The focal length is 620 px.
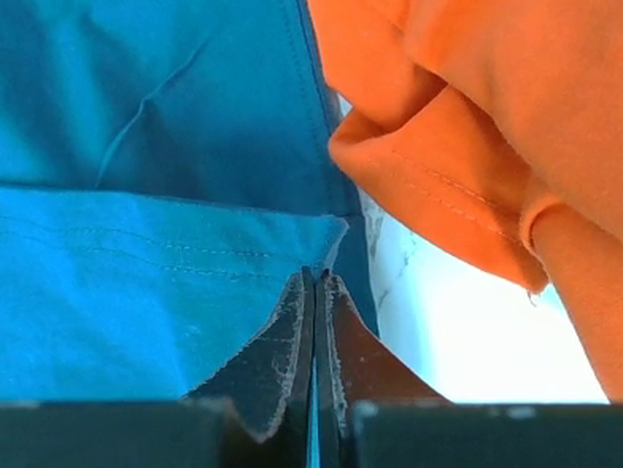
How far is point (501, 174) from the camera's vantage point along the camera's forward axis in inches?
6.55

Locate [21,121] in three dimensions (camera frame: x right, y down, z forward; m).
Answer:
(-0.092, -0.036, 0.196)

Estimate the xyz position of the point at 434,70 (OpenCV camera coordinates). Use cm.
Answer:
(3.4, -4.5, 16.7)

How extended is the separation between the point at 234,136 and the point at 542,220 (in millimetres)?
109

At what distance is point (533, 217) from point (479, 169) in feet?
0.105

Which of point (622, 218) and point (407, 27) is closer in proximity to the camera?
point (622, 218)

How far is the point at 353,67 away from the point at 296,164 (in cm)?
3.7

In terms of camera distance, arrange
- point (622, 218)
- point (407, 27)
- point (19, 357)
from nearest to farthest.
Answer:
point (622, 218) → point (407, 27) → point (19, 357)

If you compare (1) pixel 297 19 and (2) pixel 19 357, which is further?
(2) pixel 19 357

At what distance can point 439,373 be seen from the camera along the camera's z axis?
218mm

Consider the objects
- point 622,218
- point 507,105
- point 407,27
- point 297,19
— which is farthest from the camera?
point 297,19

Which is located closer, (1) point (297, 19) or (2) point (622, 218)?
(2) point (622, 218)

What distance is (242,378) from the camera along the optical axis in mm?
88

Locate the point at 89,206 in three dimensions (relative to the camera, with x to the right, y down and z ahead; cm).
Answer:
(-6.9, -0.9, 19.4)

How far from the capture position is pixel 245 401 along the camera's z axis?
0.078m

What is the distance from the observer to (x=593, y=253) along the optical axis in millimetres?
129

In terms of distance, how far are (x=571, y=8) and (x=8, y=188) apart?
17.2 cm

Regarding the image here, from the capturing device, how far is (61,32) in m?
0.207

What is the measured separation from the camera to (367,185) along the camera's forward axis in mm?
182

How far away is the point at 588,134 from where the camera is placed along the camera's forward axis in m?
0.121

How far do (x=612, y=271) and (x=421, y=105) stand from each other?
7.7cm

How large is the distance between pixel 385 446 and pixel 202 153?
187 millimetres

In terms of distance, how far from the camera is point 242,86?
8.12 inches
